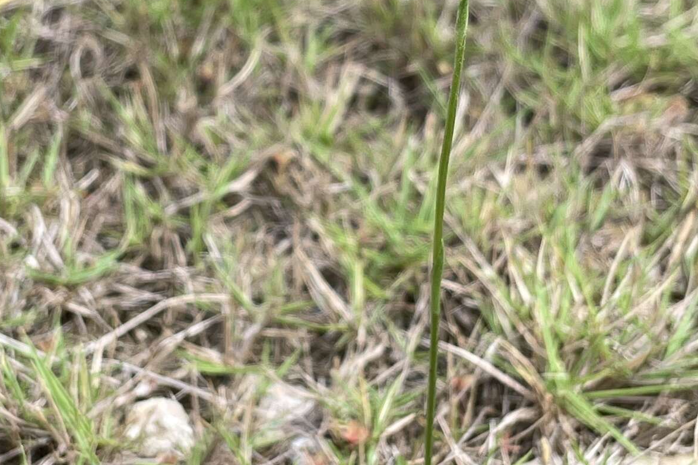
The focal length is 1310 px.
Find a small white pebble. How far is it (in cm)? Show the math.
Location: (159, 427)
Endpoints: (126, 414), (194, 442)
Span in the image = sqrt((194 - 126)^2 + (442 - 414)^2) = 74 px
Physical span: about 1.5 cm
Depth = focal length * physical span / span in the image = 1310 * 1.5 / 74 = 26.6 cm
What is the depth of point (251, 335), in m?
0.29
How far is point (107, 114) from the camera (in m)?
0.33
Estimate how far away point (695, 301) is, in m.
0.29
